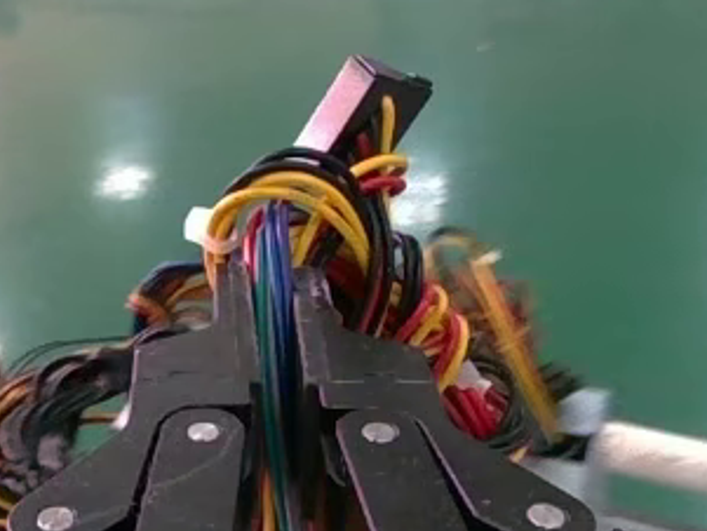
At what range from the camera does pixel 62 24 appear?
3.458m

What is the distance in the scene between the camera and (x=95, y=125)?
2885mm

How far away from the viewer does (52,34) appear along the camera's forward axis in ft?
11.112

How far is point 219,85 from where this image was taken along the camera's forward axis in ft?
10.071

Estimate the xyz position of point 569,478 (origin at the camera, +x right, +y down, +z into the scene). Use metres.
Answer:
(0.091, 0.092, 0.459)

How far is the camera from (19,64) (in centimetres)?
321.3

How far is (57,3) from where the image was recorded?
11.839ft

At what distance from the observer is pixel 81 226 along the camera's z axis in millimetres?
2470

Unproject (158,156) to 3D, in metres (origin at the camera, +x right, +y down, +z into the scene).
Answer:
(-0.531, -0.295, 2.736)

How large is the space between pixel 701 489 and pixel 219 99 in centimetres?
256.7

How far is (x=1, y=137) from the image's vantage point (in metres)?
2.838

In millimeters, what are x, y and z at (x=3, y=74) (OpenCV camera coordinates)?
(-1114, -611, 3153)

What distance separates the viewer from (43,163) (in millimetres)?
2723
